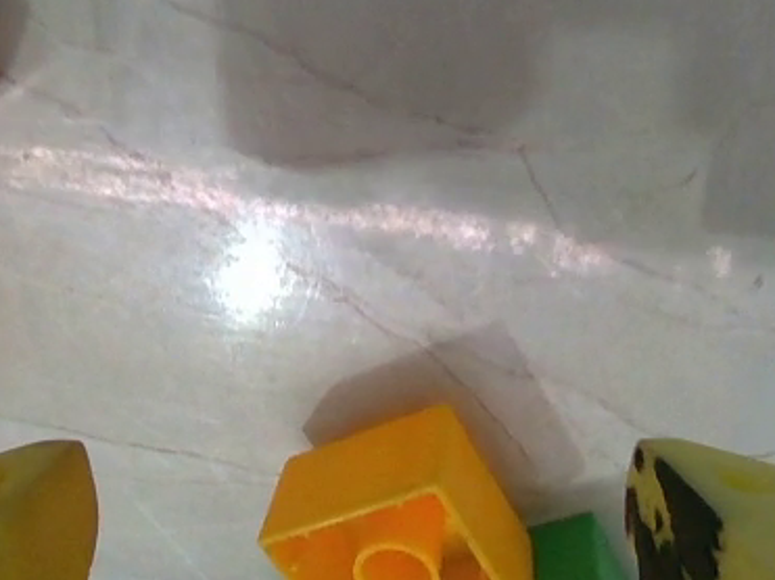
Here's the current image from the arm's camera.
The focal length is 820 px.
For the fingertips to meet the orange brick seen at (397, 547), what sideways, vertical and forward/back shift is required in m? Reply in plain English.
0.006 metres right, 0.034 metres down and 0.019 metres forward.
